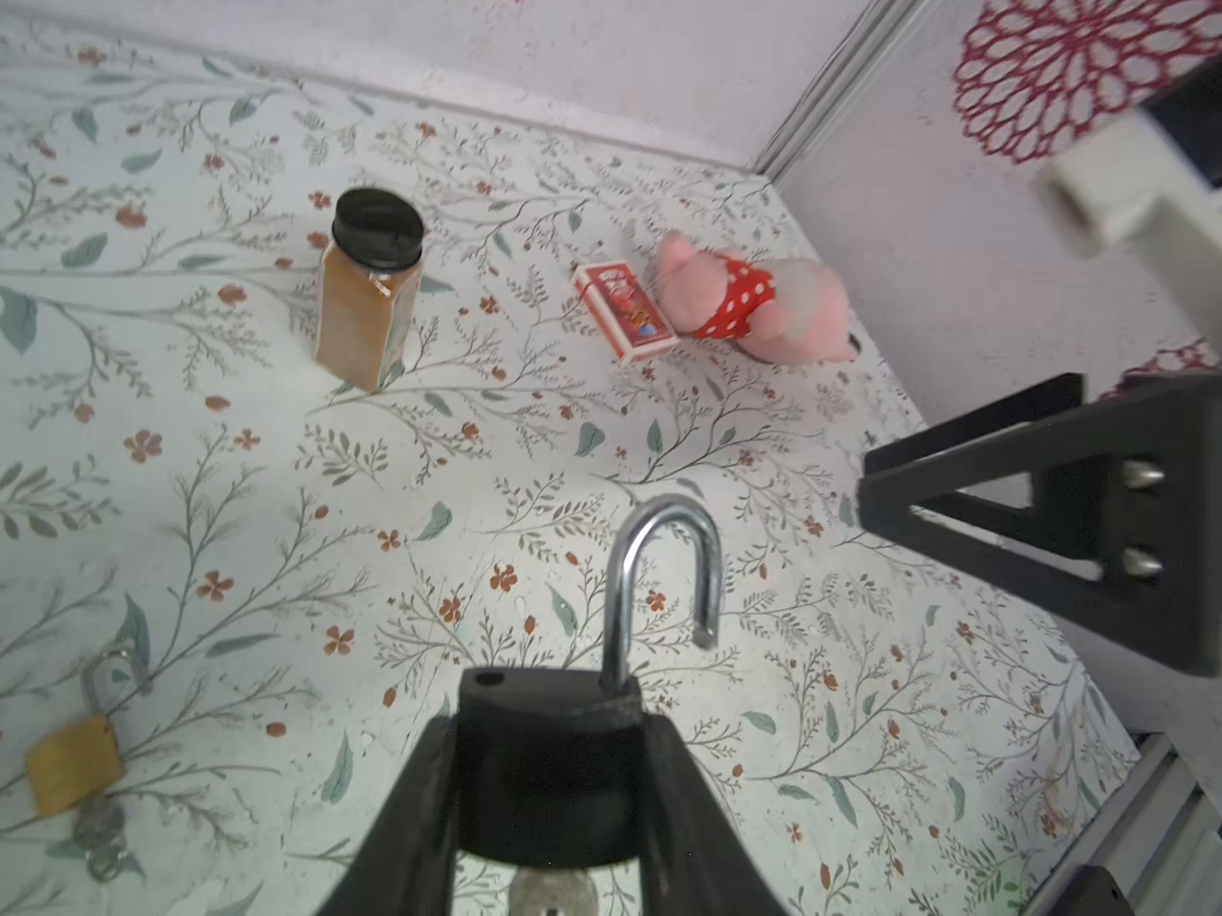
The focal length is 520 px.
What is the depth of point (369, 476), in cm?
30.4
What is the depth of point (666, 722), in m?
0.088
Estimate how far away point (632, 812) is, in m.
0.084
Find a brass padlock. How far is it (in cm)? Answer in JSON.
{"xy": [74, 766], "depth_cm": 19.6}
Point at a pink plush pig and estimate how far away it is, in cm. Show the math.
Location: (774, 305)
Edge pixels: (658, 284), (847, 322)
Span in pixels = √((847 − 658)² + (322 − 284)²) = 193 px
True span ≈ 17.3 cm
Distance from the camera = focal length × true span / span in pixels = 520 × 17.3 / 193 = 46.6 cm
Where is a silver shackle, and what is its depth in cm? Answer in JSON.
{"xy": [635, 534], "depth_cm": 10.3}
